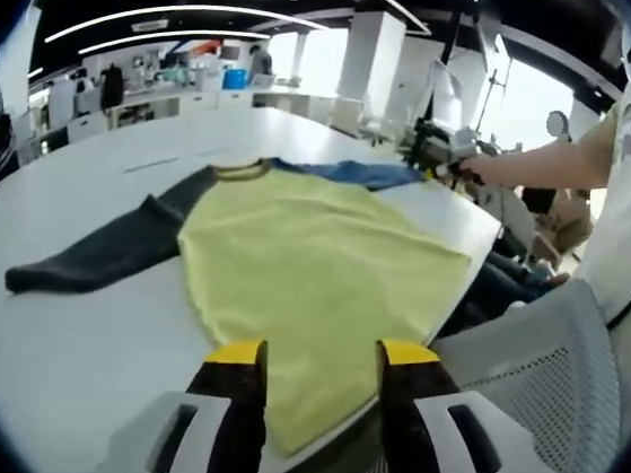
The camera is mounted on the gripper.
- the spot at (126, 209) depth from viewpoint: 29.1 centimeters
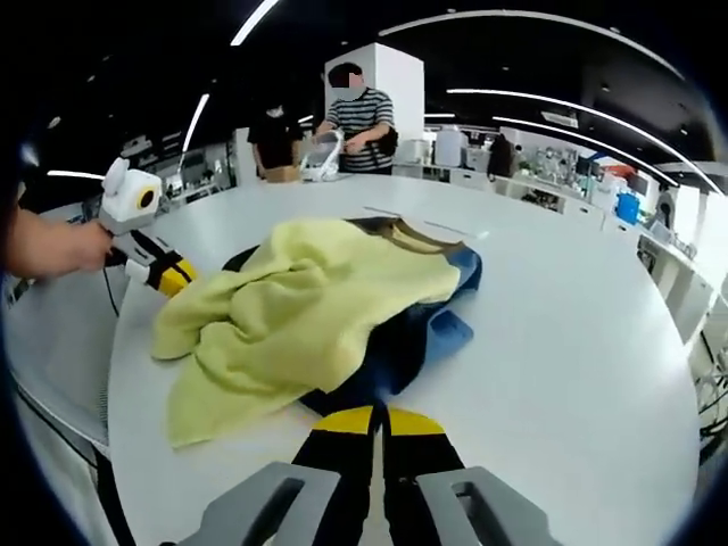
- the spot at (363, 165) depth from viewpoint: 144.4 centimeters
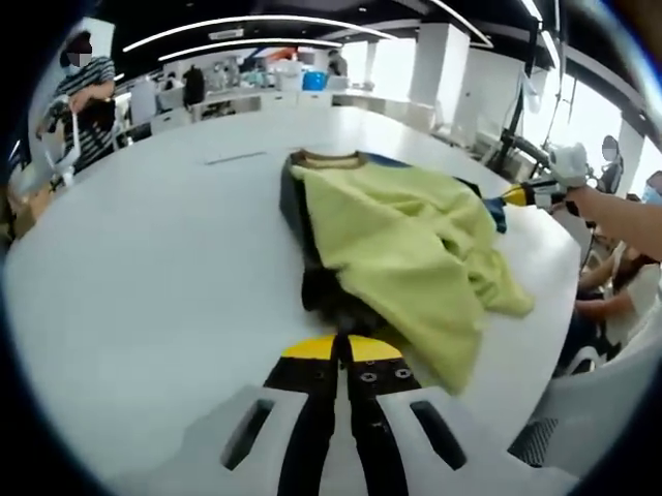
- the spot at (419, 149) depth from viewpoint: 53.9 centimeters
